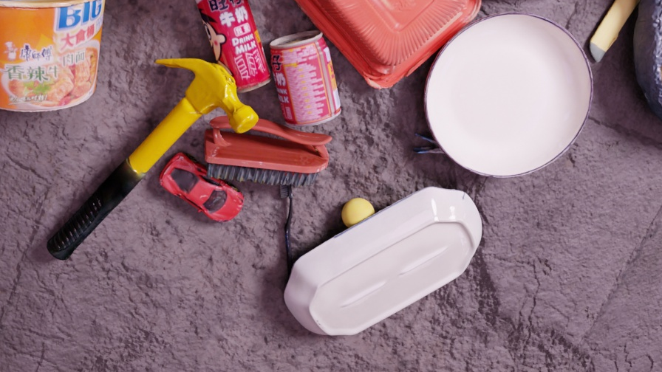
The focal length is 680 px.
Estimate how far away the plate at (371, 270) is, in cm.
83.5
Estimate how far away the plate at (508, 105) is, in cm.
79.0
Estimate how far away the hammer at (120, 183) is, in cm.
75.8
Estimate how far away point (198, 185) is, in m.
0.785
